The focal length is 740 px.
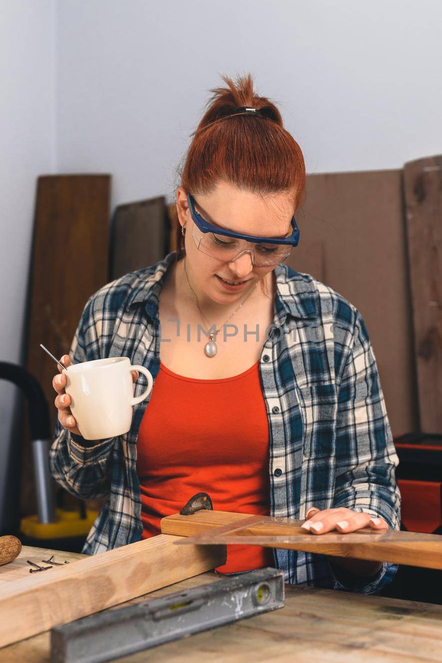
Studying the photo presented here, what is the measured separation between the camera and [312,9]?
247 centimetres

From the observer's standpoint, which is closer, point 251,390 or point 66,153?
point 251,390

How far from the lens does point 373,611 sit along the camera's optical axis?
85 centimetres

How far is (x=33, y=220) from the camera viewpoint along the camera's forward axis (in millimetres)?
2859

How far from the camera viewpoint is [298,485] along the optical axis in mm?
1415

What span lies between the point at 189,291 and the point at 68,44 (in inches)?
71.2

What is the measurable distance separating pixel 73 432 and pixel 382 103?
1.68m

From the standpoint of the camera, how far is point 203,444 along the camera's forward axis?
4.57ft

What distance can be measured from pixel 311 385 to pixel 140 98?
5.66 feet

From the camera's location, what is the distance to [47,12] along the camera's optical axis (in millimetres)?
2898

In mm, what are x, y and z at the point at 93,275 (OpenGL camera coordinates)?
(-472, 209, -2732)

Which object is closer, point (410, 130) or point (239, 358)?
point (239, 358)

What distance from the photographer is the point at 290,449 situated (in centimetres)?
141

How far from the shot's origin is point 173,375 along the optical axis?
1449mm

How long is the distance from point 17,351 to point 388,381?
54.6 inches

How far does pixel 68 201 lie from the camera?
2.82 m

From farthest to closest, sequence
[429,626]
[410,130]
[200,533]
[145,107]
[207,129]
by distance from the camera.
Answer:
[145,107]
[410,130]
[207,129]
[200,533]
[429,626]

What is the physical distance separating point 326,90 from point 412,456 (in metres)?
1.31

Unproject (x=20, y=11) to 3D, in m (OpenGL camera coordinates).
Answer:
(-0.74, 1.18, -2.72)

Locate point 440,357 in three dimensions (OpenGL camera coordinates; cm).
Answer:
(67, -8, -223)

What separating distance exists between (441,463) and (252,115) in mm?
928

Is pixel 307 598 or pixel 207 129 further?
pixel 207 129

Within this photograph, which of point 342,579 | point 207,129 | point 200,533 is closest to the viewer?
point 200,533
